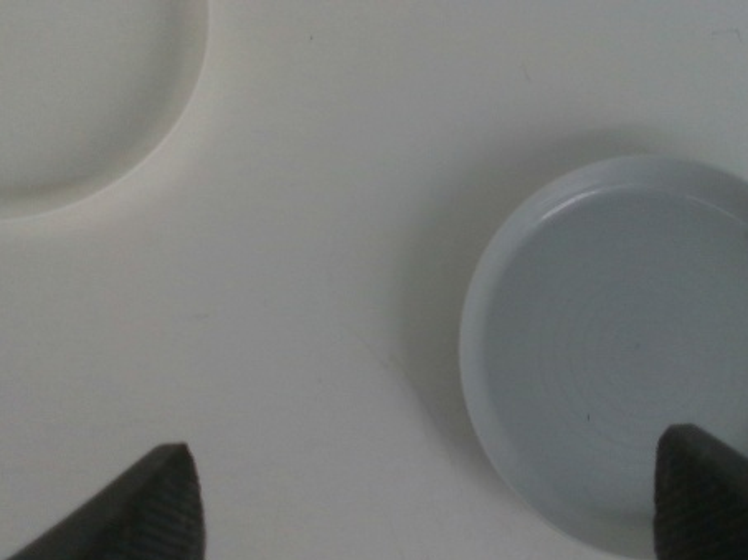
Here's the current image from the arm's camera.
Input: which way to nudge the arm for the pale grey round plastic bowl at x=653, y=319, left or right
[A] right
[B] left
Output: [A]
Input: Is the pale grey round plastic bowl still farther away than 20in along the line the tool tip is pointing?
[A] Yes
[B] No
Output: [B]
